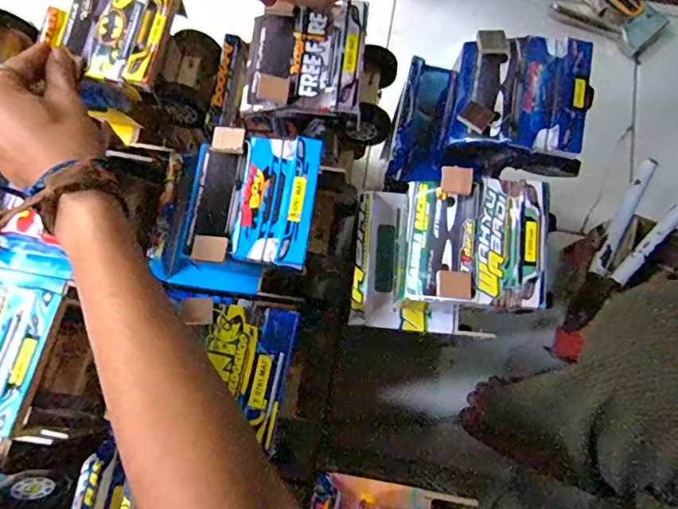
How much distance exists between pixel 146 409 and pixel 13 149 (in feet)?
0.637

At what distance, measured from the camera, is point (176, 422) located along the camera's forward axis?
0.242 metres

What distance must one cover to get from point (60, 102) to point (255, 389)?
24.0 cm

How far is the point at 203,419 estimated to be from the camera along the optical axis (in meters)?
0.247

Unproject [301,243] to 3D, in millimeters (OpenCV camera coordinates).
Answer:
(-27, -8, 359)

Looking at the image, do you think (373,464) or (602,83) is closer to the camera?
(373,464)

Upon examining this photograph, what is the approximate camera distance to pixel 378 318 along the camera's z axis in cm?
43.7

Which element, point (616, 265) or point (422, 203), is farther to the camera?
point (616, 265)

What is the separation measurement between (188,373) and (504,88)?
0.328m

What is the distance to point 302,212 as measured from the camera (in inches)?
14.33

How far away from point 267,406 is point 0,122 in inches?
9.98

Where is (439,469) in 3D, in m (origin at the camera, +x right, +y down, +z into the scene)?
(0.133, 0.283, 0.643)

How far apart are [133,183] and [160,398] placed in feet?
0.780

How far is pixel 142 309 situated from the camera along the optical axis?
0.271 metres

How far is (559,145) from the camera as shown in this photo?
0.388 metres

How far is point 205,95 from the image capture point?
1.537 ft

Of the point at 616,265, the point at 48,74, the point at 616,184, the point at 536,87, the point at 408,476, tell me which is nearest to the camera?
the point at 48,74

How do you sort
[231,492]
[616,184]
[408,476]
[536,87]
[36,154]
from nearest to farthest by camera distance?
[231,492]
[36,154]
[536,87]
[408,476]
[616,184]

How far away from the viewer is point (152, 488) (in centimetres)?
22.6

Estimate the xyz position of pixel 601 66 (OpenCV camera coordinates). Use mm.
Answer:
(417, -299, 777)

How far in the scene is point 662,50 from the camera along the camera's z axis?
2.496 ft

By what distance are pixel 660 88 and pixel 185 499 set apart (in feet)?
2.870

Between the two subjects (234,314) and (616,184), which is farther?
(616,184)
